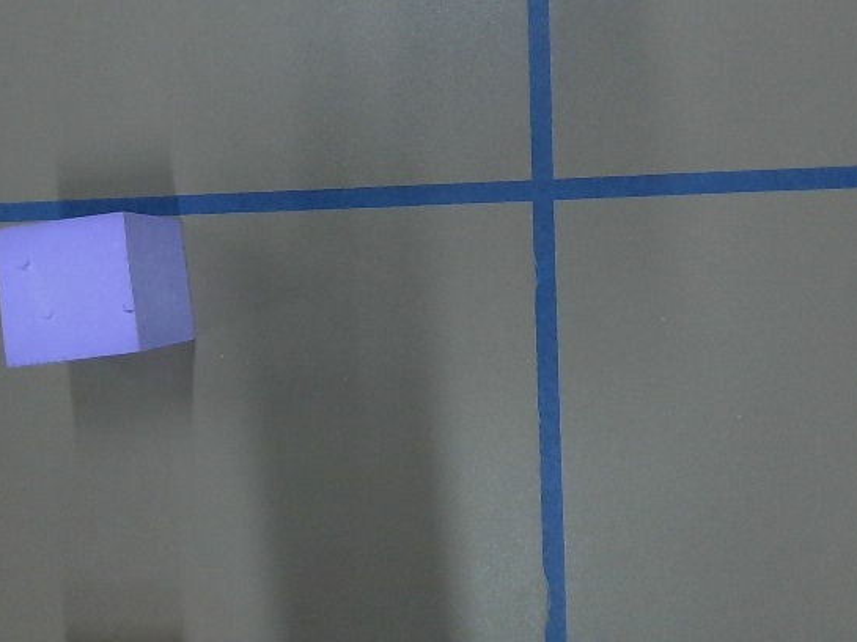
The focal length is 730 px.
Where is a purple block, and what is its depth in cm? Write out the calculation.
Pixel: (90, 287)
Endpoints: (84, 218), (101, 354)
Size in the image = √((101 - 84)² + (354 - 218)²) = 137 px
Real size ≈ 5.8 cm
Depth = focal length × real size / size in the image = 730 × 5.8 / 137 = 30.9 cm
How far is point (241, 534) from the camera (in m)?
0.362
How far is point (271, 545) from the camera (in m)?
0.361
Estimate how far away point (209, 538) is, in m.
0.364
